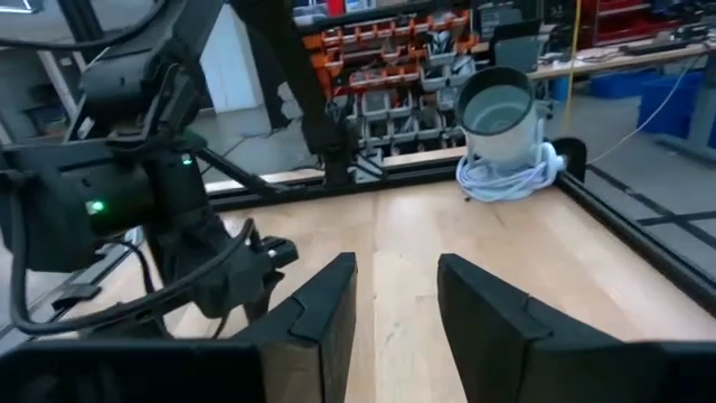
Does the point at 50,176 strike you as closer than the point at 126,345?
No

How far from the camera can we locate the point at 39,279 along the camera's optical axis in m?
0.58

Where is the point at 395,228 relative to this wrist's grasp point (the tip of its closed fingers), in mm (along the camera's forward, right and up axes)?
(440, 43, -20)

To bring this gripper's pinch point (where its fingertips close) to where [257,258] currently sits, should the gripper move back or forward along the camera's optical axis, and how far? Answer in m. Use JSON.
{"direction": "forward", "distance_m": 0.176}

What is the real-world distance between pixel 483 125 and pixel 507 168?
0.254 feet

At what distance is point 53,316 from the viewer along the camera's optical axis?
18.91 inches

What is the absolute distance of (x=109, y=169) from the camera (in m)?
0.24

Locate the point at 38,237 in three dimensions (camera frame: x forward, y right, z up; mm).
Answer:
(219, -197, -21)

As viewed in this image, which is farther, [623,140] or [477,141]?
[623,140]

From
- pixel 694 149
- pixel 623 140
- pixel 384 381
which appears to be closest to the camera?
pixel 384 381

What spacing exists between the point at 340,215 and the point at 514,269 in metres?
0.30

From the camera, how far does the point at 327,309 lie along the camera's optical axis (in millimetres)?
69

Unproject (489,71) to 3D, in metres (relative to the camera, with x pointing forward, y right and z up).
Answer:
(0.530, 0.190, 0.195)

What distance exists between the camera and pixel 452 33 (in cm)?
209.2

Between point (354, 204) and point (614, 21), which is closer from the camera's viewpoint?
point (354, 204)

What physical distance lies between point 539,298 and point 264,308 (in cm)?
28.0

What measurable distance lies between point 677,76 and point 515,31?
1.62 m

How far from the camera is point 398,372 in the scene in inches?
12.59

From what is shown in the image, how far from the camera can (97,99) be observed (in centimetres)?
26.3

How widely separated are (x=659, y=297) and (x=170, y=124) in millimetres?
460

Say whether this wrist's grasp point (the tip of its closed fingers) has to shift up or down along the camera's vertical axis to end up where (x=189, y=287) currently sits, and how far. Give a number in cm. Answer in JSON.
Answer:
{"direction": "down", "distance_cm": 4.1}

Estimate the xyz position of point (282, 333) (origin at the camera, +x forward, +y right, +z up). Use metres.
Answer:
(0.060, -0.013, -0.021)

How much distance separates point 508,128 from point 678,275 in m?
0.25

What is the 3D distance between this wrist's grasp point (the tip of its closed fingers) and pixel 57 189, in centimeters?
22.2

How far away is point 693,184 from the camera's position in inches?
84.50

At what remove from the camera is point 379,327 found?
37.2 centimetres

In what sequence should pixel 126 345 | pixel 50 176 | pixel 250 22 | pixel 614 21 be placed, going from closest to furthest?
pixel 126 345, pixel 50 176, pixel 250 22, pixel 614 21
